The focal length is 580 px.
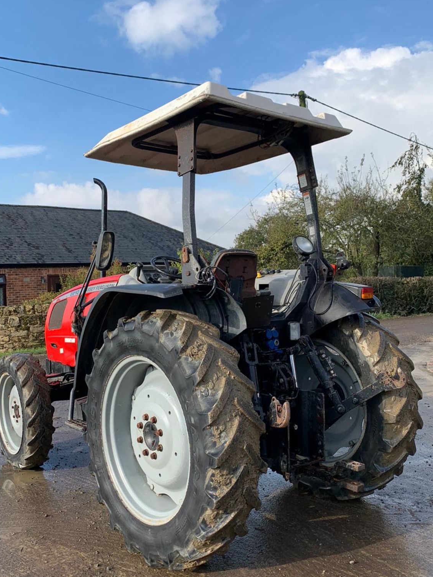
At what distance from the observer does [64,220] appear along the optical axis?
28.8 m

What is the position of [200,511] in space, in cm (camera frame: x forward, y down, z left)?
(282, 110, 8)

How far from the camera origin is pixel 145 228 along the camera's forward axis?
30.7m

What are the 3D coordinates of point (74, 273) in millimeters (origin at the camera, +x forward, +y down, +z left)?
(23563, -614, 5832)

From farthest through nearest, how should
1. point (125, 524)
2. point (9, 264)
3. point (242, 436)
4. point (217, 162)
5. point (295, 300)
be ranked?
point (9, 264)
point (217, 162)
point (295, 300)
point (125, 524)
point (242, 436)

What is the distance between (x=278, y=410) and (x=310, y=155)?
195 centimetres

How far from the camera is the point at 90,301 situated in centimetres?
498

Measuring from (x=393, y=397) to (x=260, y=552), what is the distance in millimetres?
1252

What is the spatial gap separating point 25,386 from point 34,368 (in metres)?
0.19

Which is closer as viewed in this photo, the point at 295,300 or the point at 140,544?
the point at 140,544

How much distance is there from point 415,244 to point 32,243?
17807 millimetres

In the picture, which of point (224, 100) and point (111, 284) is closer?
point (224, 100)

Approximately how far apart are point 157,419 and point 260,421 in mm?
756

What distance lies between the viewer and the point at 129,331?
3.29m

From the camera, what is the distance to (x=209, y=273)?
328cm

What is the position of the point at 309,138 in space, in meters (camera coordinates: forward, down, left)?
(4.16, -1.08, -0.67)

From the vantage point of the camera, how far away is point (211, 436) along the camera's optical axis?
279 centimetres

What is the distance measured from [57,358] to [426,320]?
1789 cm

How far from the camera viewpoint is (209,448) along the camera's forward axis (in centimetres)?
278

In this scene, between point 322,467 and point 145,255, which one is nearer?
point 322,467

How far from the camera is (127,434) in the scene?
11.9ft

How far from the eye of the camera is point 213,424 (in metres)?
2.79

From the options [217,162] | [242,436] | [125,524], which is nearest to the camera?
[242,436]
